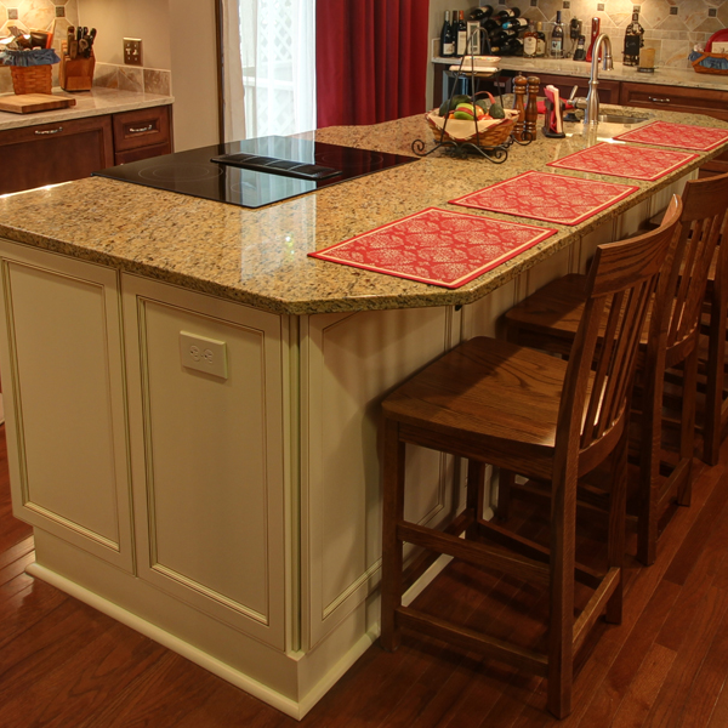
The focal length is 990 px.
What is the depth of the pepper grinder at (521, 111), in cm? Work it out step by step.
Opposite edges: (520, 75), (519, 141)
Real span: about 21.5 cm
Span in the image = sqrt((520 - 519)^2 + (141 - 75)^2) = 66 px
Distance from the camera = focal length * real span / span in the image = 990 * 21.5 / 66 = 322.5 cm
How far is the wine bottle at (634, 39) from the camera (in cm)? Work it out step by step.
Opposite edges: (637, 4), (631, 65)
Real span: about 36.7 cm
Span in the image = sqrt((637 - 631)^2 + (65 - 4)^2) = 61 px
Distance from the camera = focal length * real span / span in the image = 990 * 36.7 / 61 = 595.6 cm
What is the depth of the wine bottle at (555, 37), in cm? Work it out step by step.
Opposite edges: (558, 10), (557, 58)
Real span: about 30.0 cm
Span in the image = sqrt((558 - 557)^2 + (58 - 10)^2) = 48 px
Distance from the camera = focal length * real span / span in the image = 990 * 30.0 / 48 = 618.8 cm
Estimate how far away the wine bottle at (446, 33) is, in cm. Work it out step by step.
Opposite edges: (449, 10), (447, 56)
Real span: about 28.1 cm
Span in the image = sqrt((449 - 447)^2 + (56 - 10)^2) = 46 px
Distance from the camera = focal length * real span / span in the image = 990 * 28.1 / 46 = 604.8 cm
